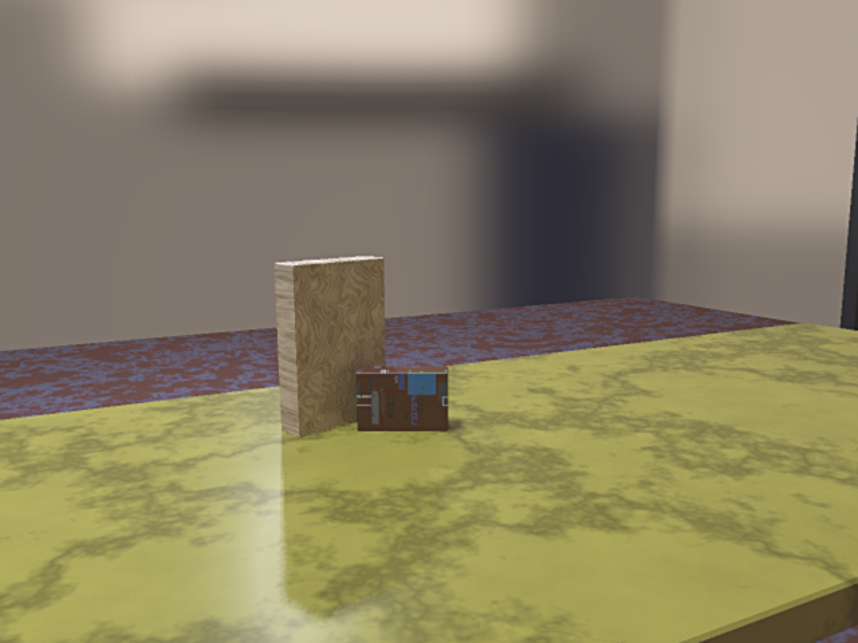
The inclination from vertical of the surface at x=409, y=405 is 0 deg.
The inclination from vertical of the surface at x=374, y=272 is 0 deg.
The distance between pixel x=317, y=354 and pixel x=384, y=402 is 7 centimeters.
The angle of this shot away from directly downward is 81 deg.
